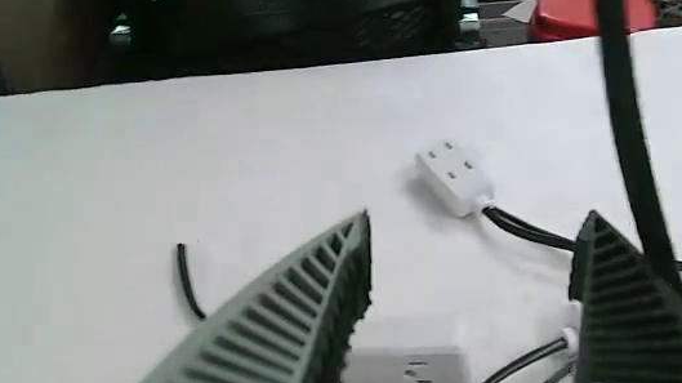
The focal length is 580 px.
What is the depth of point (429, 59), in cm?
50.3
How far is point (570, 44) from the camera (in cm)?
52.5
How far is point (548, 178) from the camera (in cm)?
37.0
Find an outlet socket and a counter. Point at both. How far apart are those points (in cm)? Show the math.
Outlet socket: pixel (454, 177), depth: about 34.1 cm
Counter: pixel (250, 145), depth: about 40.2 cm
Gap in the image plane: about 13.6 cm
Depth gap = 40.2 - 34.1 = 6.1 cm
Straight-line distance = sqrt(gap in the image plane^2 + depth gap^2) = sqrt(13.6^2 + 6.1^2) = 14.9 cm
